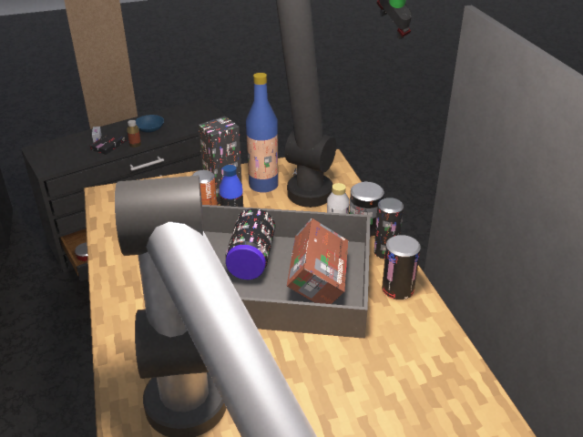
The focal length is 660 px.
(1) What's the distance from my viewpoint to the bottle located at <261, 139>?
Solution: 1.58 m
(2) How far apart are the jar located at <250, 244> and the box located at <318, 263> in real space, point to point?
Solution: 0.14 m
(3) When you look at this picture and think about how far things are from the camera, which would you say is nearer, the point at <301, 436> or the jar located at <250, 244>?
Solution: the point at <301, 436>
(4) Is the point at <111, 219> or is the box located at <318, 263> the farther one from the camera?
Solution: the point at <111, 219>
